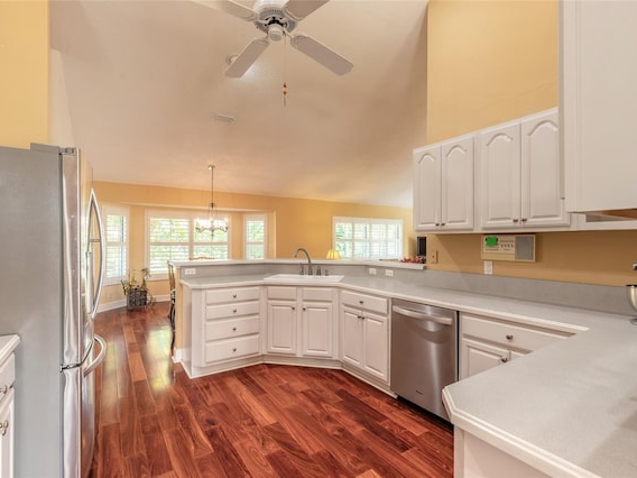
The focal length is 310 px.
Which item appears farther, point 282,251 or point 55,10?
point 282,251

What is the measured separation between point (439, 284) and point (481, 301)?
679 mm

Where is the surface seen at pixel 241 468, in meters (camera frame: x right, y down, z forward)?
(-0.44, 1.33, 1.82)

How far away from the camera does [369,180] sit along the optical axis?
7.16 metres

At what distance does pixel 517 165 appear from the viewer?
6.93 feet

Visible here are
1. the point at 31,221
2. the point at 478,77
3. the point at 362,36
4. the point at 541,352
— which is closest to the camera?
the point at 541,352

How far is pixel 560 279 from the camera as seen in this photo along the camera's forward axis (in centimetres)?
214

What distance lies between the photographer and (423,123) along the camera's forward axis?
498 centimetres

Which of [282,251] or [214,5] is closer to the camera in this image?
[214,5]

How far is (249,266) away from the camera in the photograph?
12.7 ft

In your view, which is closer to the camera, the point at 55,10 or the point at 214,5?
the point at 214,5

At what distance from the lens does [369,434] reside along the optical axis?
6.86ft

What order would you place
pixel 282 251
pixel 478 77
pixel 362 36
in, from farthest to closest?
pixel 282 251, pixel 362 36, pixel 478 77

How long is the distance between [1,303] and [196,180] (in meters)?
5.26

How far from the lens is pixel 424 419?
2.26 metres

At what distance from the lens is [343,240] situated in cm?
859

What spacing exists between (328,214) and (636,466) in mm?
7720

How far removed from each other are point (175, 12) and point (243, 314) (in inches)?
114

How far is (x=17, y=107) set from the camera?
6.53 ft

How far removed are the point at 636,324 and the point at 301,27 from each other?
347 centimetres

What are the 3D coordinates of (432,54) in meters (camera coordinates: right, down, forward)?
(1.13, -1.83, 3.06)

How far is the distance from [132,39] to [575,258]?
423cm

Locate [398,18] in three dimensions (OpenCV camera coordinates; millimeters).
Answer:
(810, -2217, 3106)
